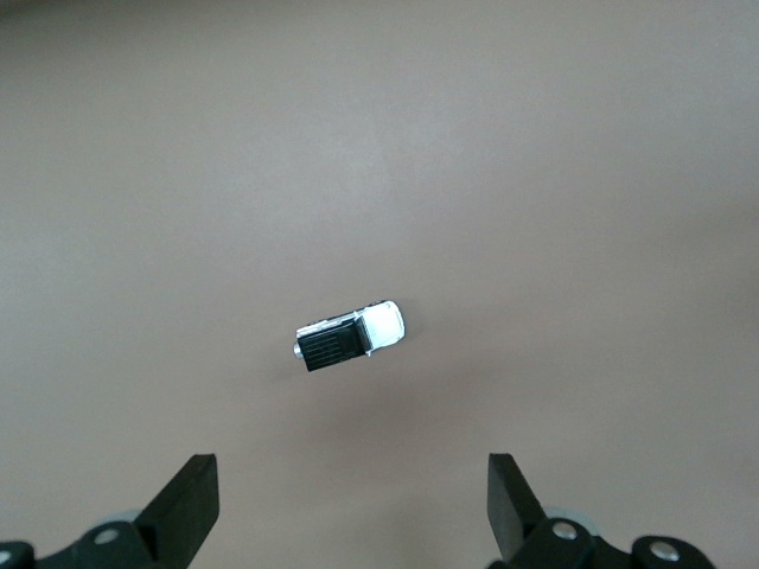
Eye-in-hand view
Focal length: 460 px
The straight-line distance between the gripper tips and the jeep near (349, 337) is 36 cm.
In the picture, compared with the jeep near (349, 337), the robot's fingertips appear lower.
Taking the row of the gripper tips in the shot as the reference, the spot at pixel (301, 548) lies below it.
